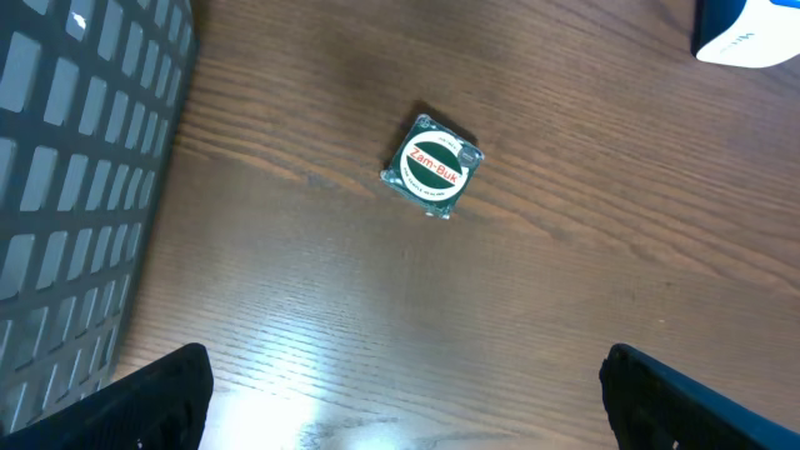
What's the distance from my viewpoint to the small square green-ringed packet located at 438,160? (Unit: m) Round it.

Roughly 0.32m.

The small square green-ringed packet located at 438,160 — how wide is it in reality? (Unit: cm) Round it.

Roughly 6cm.

